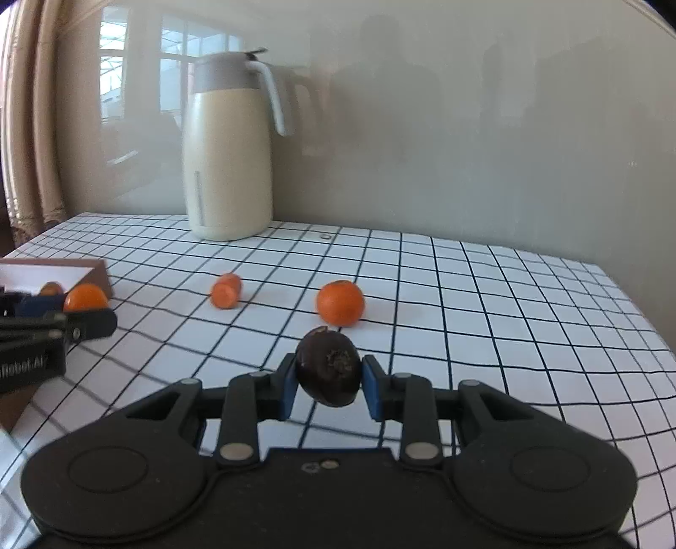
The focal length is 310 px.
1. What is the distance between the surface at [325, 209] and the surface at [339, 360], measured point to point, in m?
approx. 0.414 m
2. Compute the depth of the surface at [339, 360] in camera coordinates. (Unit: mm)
approx. 133 mm
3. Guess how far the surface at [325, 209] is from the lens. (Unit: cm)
approx. 51.3 cm
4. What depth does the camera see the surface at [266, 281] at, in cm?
approx. 34.9 cm
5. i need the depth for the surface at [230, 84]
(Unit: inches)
approx. 13.5 in
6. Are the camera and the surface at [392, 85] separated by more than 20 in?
no
